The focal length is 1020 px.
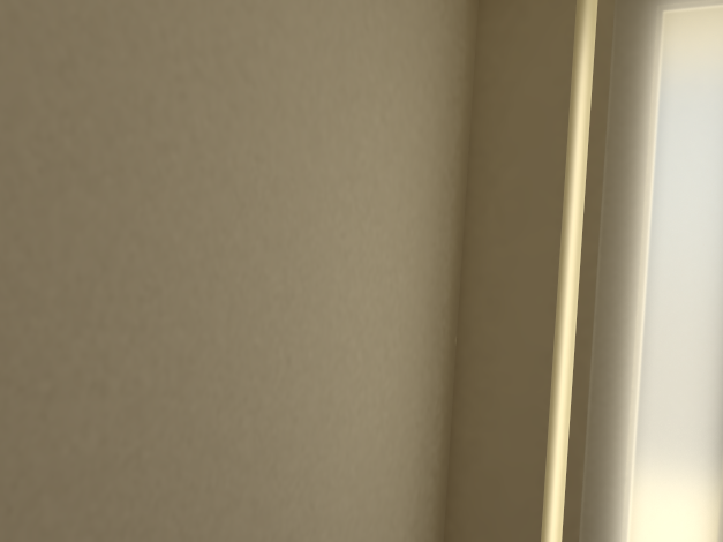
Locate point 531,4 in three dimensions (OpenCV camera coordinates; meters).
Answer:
(0.56, -0.88, 3.45)

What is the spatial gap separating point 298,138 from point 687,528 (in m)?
1.64

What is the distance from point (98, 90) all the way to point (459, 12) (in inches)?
65.8

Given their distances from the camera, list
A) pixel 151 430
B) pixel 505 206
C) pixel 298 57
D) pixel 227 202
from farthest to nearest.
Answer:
pixel 505 206
pixel 298 57
pixel 227 202
pixel 151 430

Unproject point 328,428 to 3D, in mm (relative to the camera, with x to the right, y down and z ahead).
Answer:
(-94, 442, 2851)

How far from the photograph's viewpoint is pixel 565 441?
346 centimetres

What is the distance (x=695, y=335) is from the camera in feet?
10.1

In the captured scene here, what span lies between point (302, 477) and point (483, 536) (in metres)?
0.94

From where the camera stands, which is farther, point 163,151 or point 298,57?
point 298,57

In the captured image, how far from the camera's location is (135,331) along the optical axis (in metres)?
2.19

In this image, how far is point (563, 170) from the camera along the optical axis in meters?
3.35

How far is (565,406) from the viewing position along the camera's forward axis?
3448 mm

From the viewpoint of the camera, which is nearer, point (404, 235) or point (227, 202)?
point (227, 202)

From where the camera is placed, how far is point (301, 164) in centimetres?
270

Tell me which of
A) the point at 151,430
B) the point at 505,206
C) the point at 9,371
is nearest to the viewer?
the point at 9,371

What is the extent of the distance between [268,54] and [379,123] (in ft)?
1.83

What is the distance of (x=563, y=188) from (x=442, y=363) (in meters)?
0.70

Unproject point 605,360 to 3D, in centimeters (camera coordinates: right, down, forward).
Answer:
(76, 28, 322)

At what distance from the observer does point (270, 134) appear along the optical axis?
258 cm

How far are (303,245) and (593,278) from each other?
1054 millimetres

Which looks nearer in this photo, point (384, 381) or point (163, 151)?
point (163, 151)

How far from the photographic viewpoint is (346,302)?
291cm

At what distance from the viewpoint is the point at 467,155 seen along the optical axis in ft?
11.6
